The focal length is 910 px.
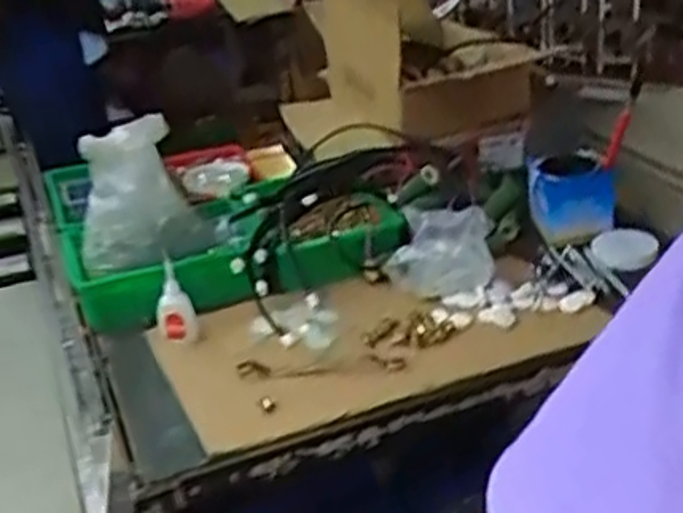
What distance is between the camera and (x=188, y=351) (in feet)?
3.467

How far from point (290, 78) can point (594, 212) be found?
97.4 cm

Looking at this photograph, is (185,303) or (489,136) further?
(489,136)

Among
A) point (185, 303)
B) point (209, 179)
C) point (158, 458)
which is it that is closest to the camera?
point (158, 458)

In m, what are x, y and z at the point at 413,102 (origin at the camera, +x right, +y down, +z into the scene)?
(0.100, -0.215, 1.273)

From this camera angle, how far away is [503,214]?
121.3cm

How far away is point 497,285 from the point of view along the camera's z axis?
1.091m

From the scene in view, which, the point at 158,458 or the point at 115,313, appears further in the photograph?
the point at 115,313

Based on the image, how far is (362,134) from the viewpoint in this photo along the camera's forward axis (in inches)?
51.97

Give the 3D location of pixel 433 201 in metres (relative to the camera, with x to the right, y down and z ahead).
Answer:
(0.120, -0.072, 1.184)

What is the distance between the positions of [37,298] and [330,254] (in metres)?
0.430

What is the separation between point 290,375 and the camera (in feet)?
3.253

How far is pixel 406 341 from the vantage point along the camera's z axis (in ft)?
3.350

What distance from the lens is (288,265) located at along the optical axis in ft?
3.700

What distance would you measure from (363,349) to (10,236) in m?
0.686

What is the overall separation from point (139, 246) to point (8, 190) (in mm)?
457

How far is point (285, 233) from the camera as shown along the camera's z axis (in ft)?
3.702

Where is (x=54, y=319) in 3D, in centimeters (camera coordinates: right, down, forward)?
(-36.8, 8.1, 119.3)

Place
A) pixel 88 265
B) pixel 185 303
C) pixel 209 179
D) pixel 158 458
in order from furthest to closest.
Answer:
pixel 209 179 > pixel 88 265 > pixel 185 303 > pixel 158 458

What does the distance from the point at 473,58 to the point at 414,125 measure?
0.549ft

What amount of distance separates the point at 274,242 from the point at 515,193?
13.85 inches

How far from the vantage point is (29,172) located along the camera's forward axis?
5.111ft

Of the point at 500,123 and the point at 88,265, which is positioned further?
the point at 500,123
